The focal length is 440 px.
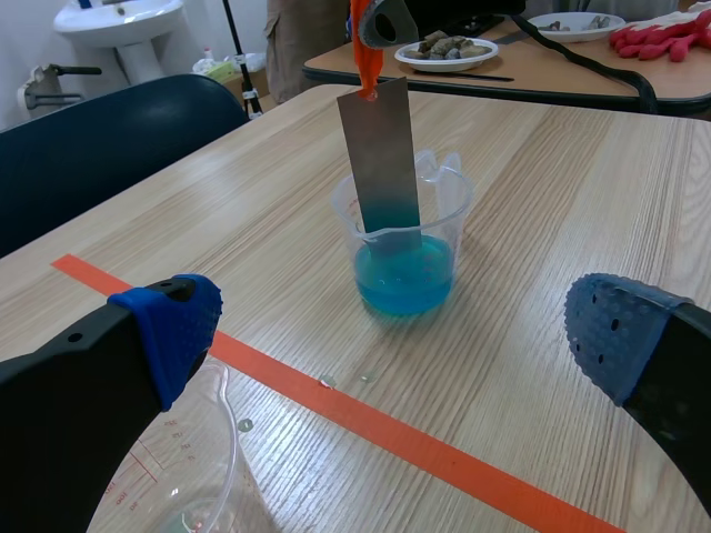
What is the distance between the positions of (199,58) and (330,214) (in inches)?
85.15

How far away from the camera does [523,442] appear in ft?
0.793

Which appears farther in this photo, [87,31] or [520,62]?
[87,31]

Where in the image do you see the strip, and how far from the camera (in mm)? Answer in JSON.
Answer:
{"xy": [386, 163], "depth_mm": 267}

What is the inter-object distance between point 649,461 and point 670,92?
1.806 feet

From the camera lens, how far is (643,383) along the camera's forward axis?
3.31 inches

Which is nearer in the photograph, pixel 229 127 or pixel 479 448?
pixel 479 448

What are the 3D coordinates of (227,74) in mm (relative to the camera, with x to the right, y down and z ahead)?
(-609, -928, 2005)

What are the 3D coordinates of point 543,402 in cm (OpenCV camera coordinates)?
(11.0, 7.6, 25.9)

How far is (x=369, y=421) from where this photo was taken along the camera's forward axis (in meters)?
0.262

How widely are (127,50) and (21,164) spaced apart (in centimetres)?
190.5

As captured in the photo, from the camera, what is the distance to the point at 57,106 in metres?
1.817

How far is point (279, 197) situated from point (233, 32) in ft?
5.382

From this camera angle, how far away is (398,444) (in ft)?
0.817

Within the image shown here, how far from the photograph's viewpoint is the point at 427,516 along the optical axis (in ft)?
0.717

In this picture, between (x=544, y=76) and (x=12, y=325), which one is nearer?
(x=12, y=325)

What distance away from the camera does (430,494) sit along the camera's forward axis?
0.227m

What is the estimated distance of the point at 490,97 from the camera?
66.4cm
